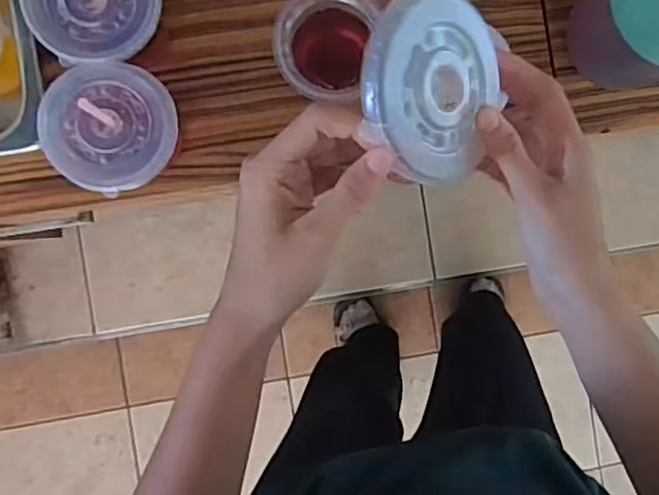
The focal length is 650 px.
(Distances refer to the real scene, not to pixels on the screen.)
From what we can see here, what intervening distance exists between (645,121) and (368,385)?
52.7 centimetres

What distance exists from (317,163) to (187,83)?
0.990 ft

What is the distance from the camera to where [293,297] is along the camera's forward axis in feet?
1.025

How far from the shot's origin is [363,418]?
0.823 m

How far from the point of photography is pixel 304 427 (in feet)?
2.369

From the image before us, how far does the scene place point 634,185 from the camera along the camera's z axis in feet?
3.795

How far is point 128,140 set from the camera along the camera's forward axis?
1.626 feet

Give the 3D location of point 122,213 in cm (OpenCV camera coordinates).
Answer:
(-34.5, -6.2, 119.7)

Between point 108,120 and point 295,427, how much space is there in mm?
379

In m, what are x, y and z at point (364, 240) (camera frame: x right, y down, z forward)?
(0.069, -0.014, 1.165)

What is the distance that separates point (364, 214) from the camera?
115.0 cm

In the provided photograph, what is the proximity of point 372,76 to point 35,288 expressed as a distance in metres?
1.048

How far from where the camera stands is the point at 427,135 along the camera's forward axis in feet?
1.003

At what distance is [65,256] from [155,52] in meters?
0.682

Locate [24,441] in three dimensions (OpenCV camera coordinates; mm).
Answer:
(-529, 340, 1289)

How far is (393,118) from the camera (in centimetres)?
28.8

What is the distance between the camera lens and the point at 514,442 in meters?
0.501
